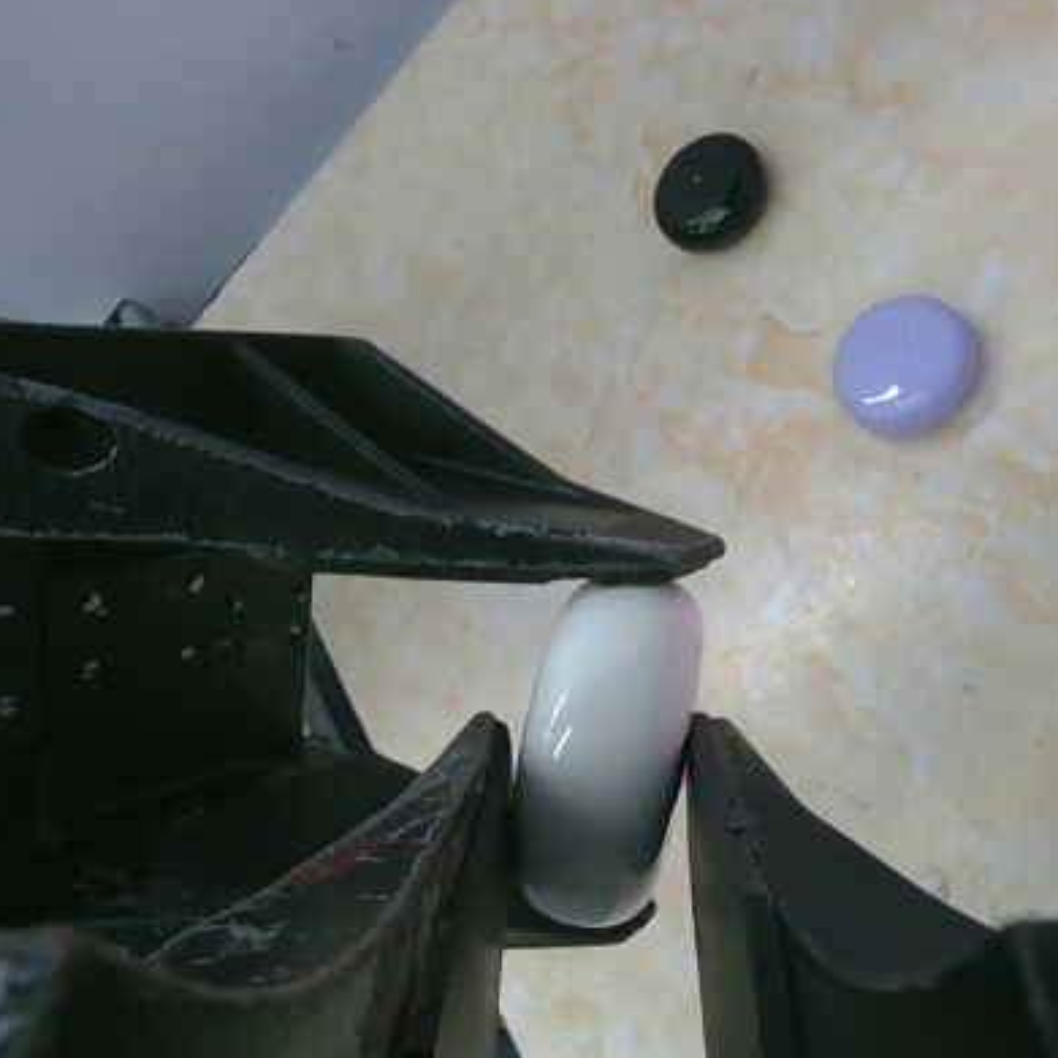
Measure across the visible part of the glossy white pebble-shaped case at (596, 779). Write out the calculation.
Real size ≈ 4.4 cm
Edge pixels: (569, 924), (633, 586)
Apparent size = √((633 − 569)² + (924 − 586)²) = 344 px
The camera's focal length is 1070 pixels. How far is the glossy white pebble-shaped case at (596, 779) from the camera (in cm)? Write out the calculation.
Distance = focal length × real size ÷ apparent size = 1070 × 4.4 ÷ 344 = 13.7 cm
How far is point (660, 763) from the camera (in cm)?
12.8
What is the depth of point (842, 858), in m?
0.093
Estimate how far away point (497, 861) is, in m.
0.108
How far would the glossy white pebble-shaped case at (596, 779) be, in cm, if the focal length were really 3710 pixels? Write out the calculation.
Distance = focal length × real size ÷ apparent size = 3710 × 4.4 ÷ 344 = 47.5 cm
